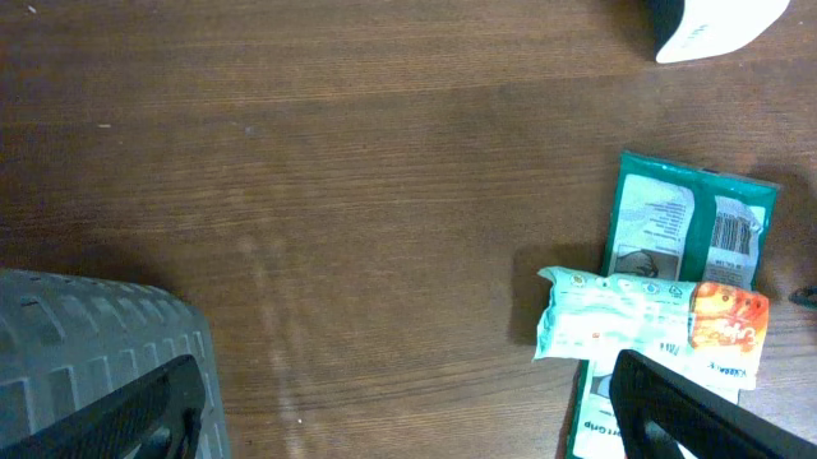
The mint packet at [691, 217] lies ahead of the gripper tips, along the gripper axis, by 25.4 centimeters.
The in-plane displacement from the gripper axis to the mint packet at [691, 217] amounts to 24.3 centimeters right and 7.4 centimeters down.
